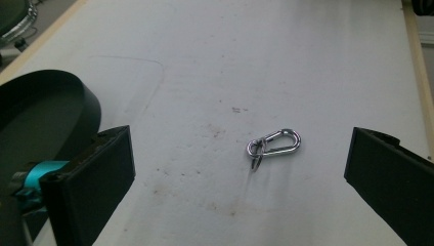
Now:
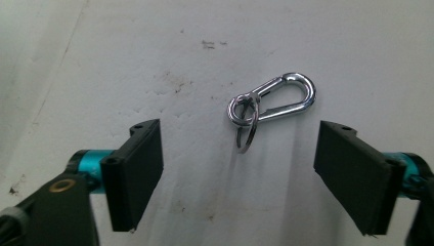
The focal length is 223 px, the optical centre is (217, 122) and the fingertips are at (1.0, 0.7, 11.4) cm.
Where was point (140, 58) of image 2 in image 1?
[193, 115]
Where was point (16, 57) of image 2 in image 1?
[115, 110]
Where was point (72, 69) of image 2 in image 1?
[149, 118]
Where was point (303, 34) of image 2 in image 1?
[294, 107]
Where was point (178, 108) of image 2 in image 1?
[215, 146]
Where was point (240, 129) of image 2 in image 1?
[254, 160]
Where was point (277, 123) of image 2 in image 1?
[277, 158]
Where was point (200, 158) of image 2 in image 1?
[227, 177]
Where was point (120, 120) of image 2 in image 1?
[178, 151]
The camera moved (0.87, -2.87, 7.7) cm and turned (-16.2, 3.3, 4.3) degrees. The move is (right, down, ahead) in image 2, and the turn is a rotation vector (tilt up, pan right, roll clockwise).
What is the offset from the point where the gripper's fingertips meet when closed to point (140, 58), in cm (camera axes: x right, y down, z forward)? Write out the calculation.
In image 1: (193, 115)
Lens distortion: small
With the camera's turn undone = (193, 115) rotated by (16.2, -3.3, -4.3) degrees = (175, 52)
Disparity in x = 175 - 140 = 35 px
Pixels from centre = 175 - 217 = -42 px
Depth = (focal length * move right - pixels from centre * move ahead) / disparity = (223 * 0.87 - (-42) * 7.7) / 35 = (194.01 - (-323.4)) / 35 = 517.41 / 35 = 14.8 cm
Right of the camera = (x - centre x) * depth / focal length = (140 - 217) * 14.8 / 223 = -5.1 cm
Down from the camera = (y - centre y) * depth / focal length = (58 - 122) * 14.8 / 223 = -4.2 cm
From the fingertips = (right, down, depth) - fingertips = (-5.1, -4.2, 14.8) - (1.0, 0.7, 11.4) = (-6.1, -4.9, 3.4) cm
Between the fingers? no
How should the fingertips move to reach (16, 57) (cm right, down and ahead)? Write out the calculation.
In image 1: (115, 110)
Lens distortion: small
With the camera's turn undone = (115, 110) rotated by (16.2, -3.3, -4.3) degrees = (90, 52)
Disparity in x = 90 - 16 = 74 px
Pixels from centre = 90 - 217 = -127 px
Depth = (focal length * move right - pixels from centre * move ahead) / disparity = (223 * 0.87 - (-127) * 7.7) / 74 = (194.01 - (-977.9)) / 74 = 1171.91 / 74 = 15.8 cm
Right of the camera = (x - centre x) * depth / focal length = (16 - 217) * 15.8 / 223 = -14.2 cm
Down from the camera = (y - centre y) * depth / focal length = (57 - 122) * 15.8 / 223 = -4.6 cm
From the fingertips = (right, down, depth) - fingertips = (-14.2, -4.6, 15.8) - (1.0, 0.7, 11.4) = (-15.2, -5.3, 4.4) cm
Between the fingers? no
